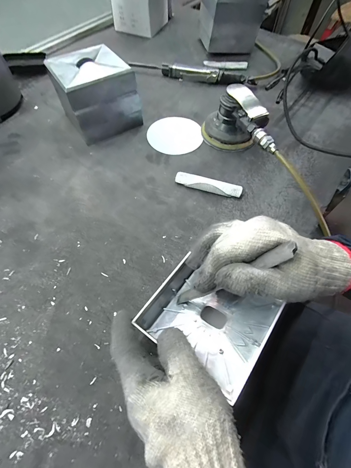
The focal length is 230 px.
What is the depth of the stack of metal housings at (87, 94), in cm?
47.5
